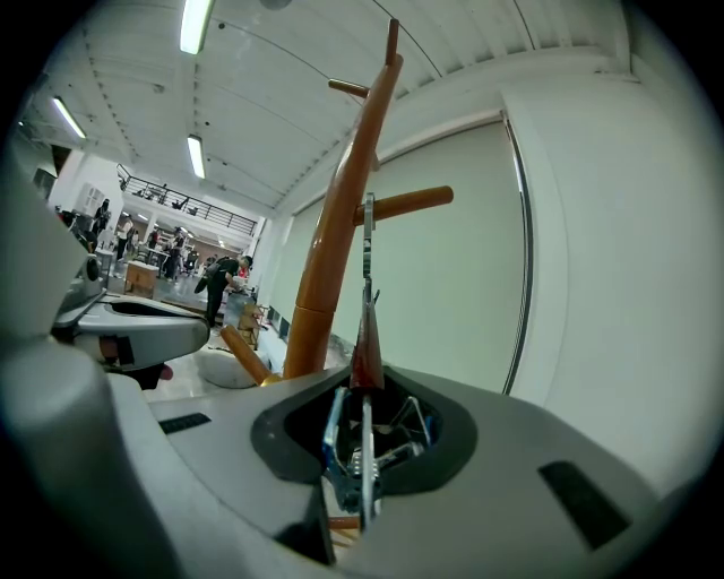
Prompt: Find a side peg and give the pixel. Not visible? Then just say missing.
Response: [410, 205]

